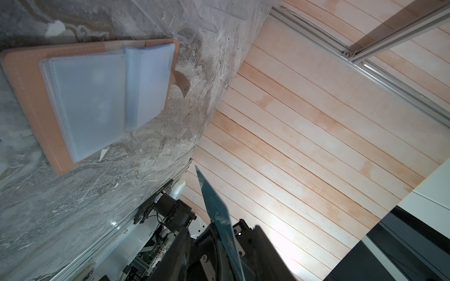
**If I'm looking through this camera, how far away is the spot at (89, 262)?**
33.0 cm

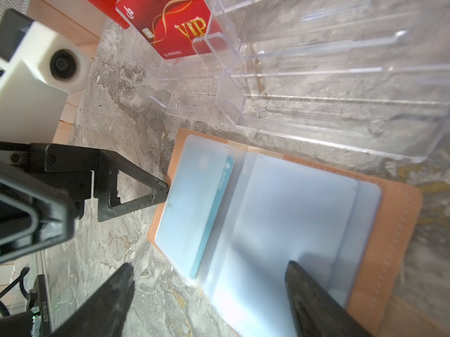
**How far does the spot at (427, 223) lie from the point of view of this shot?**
8.2 cm

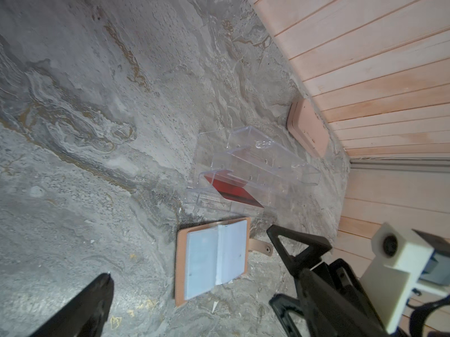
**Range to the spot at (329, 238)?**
68.0 cm

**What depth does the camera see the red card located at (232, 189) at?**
33.8 cm

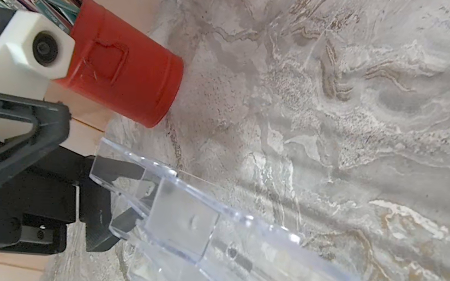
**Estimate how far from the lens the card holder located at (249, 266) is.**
23.2 cm

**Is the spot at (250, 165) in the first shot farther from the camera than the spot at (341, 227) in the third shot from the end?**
yes

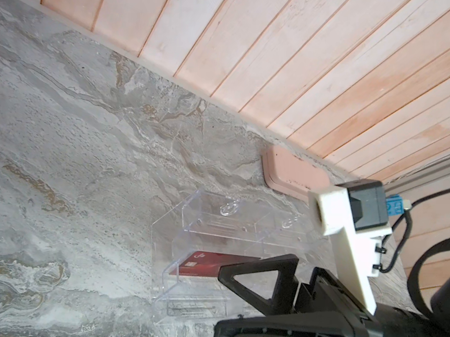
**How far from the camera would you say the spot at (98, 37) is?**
39.0 cm

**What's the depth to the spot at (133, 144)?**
34.3 cm

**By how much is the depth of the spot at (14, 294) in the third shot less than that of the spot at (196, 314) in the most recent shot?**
15.0 cm

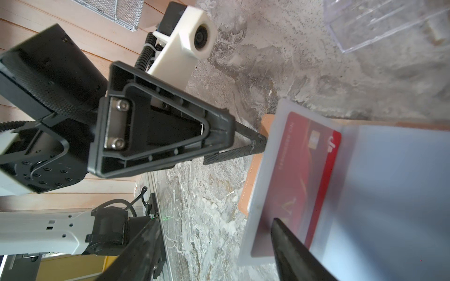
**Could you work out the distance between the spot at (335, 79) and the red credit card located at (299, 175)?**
8.3 cm

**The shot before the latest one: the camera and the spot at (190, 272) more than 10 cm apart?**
yes

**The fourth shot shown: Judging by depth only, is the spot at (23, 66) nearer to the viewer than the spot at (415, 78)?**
no

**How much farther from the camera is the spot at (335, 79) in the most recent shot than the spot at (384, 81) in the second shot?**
2.7 cm

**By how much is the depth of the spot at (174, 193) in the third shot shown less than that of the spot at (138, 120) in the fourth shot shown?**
20.1 cm

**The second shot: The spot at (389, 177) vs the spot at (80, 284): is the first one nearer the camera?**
yes

